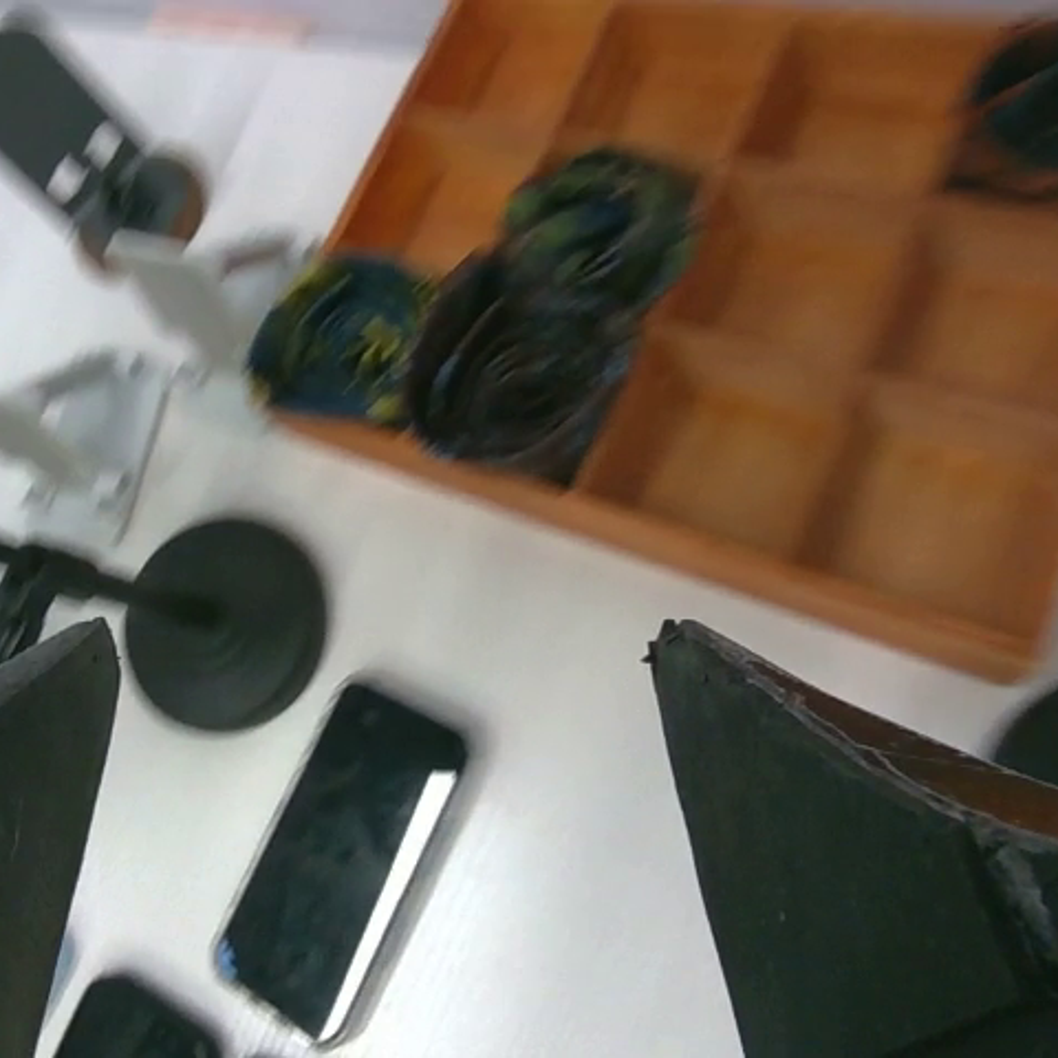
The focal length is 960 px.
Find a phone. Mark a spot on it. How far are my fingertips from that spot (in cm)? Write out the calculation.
Where the fingertips would meet: pixel (384, 639), depth ≈ 15.0 cm
Phone: pixel (305, 946), depth ≈ 41.9 cm
Ahead = object depth − fingertip depth = 41.9 − 15.0 = 26.9 cm
Right of the fingertips ≈ -3.8 cm
Down from the fingertips ≈ 16.6 cm
Distance = √(ahead² + right² + down²) = √(26.9² + (-3.8)² + 16.6²) = 31.8 cm
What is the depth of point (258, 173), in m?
0.588
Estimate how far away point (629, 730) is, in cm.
41.1
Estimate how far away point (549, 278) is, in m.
0.420
